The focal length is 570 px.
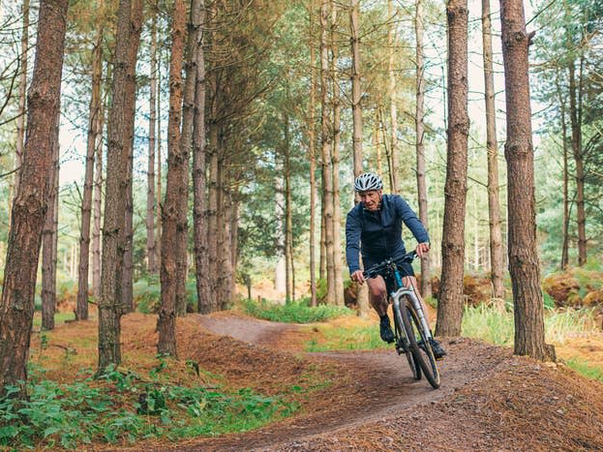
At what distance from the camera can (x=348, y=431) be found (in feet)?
15.0

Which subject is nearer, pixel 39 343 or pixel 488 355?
pixel 488 355

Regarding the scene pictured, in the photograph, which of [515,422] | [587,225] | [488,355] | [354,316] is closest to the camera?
[515,422]

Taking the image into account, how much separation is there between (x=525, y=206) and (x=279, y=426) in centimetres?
376

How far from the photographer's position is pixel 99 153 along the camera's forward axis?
21120mm

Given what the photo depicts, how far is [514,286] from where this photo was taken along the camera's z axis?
22.4ft

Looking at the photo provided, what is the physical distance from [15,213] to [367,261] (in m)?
3.93

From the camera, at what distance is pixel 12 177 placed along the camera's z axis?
129 feet

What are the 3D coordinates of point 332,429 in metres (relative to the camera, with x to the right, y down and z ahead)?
(0.28, 1.86, 5.28)

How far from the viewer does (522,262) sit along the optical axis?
6.73 meters

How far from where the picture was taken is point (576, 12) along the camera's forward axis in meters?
21.0

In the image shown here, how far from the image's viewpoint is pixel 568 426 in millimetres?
5219

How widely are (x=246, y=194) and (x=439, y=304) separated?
68.4ft

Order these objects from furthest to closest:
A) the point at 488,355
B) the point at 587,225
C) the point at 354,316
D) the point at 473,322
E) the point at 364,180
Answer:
1. the point at 587,225
2. the point at 354,316
3. the point at 473,322
4. the point at 488,355
5. the point at 364,180

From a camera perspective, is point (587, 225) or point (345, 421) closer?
point (345, 421)

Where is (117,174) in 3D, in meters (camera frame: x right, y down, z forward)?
(-2.62, -0.73, 8.15)

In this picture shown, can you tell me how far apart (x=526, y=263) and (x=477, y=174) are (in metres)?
57.7

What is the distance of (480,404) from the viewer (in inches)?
213

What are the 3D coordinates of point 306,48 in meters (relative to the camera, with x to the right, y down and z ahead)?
(0.20, -7.57, 24.57)

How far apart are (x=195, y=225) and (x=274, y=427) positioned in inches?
441

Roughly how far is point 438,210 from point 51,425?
54.4 meters

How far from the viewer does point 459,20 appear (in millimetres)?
9524

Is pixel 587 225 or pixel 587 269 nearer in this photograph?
pixel 587 269
